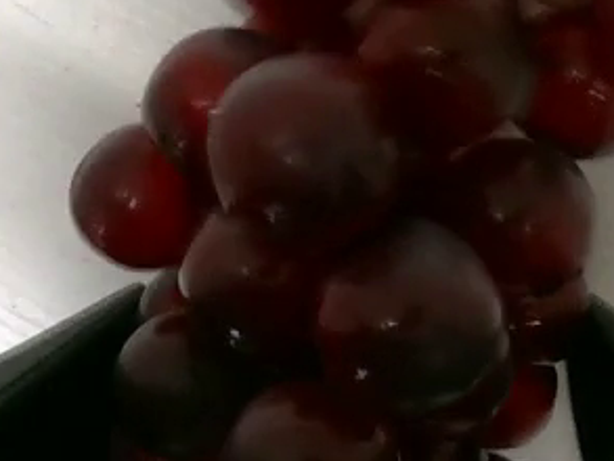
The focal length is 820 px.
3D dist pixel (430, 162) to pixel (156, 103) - 4cm
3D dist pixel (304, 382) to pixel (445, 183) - 3cm
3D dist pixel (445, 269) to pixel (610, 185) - 6cm
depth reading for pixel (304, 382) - 9cm
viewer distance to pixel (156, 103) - 10cm
